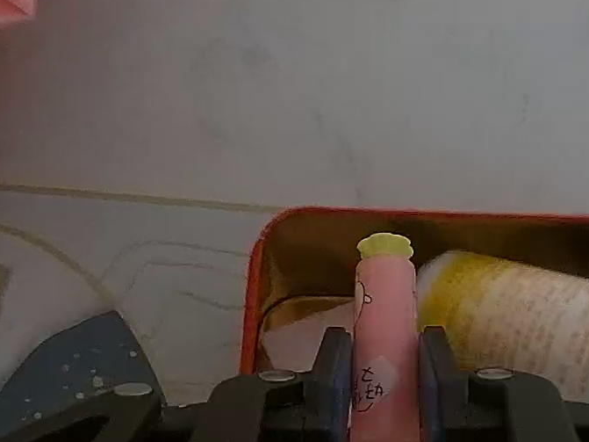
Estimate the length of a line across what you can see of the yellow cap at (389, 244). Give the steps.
Real span ≈ 1.4 cm
Edge pixels: (357, 245), (411, 244)
Apparent span = sqrt((411 - 357)^2 + (245 - 244)^2) = 54 px
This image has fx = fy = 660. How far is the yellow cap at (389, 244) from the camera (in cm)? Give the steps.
Depth = focal length * real span / apparent span = 660 * 1.4 / 54 = 17.1 cm
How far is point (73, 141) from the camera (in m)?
0.28
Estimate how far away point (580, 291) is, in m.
0.18
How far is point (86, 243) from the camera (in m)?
0.25
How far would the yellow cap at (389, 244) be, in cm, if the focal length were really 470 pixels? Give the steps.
Depth = focal length * real span / apparent span = 470 * 1.4 / 54 = 12.2 cm
